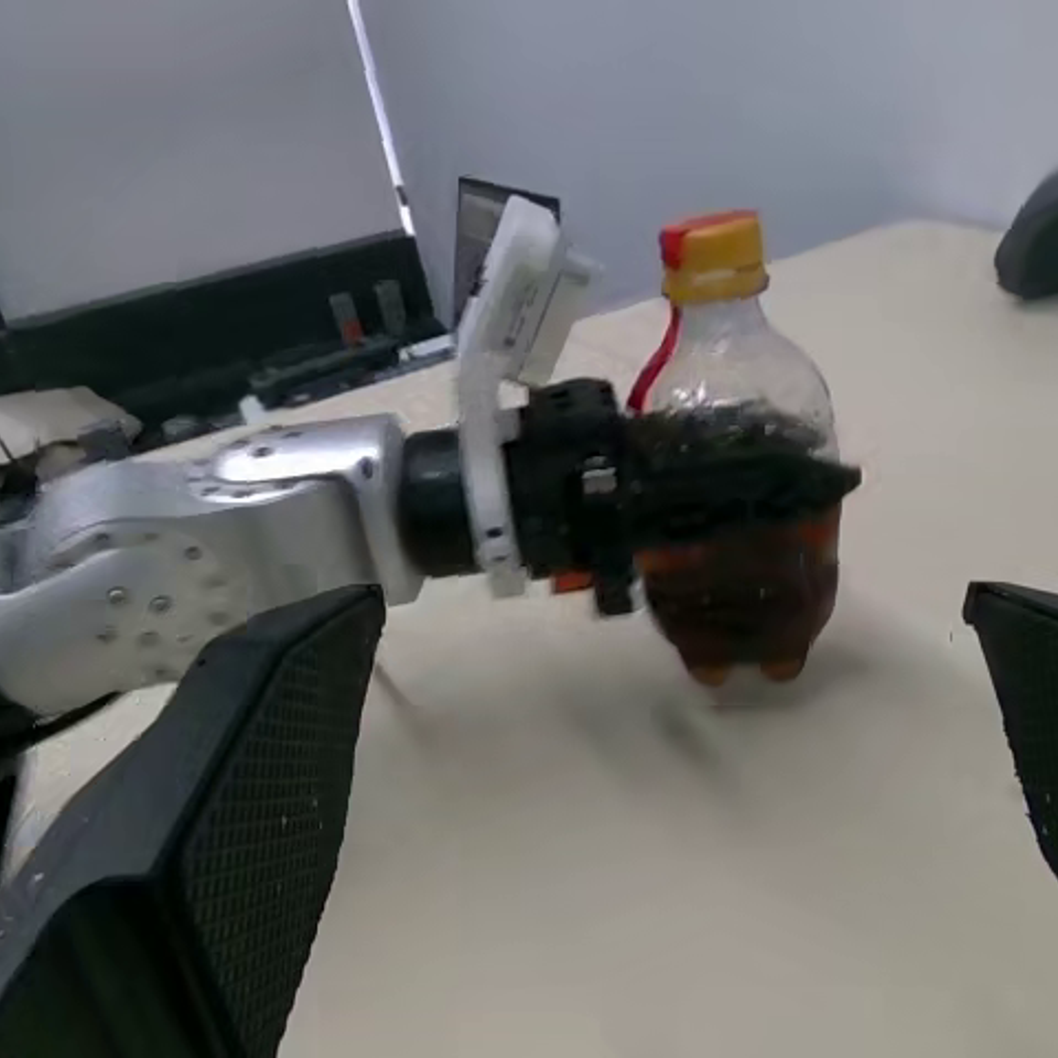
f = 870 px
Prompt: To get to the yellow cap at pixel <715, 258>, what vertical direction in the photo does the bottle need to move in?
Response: up

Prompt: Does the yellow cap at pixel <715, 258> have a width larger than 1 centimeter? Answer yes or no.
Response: yes

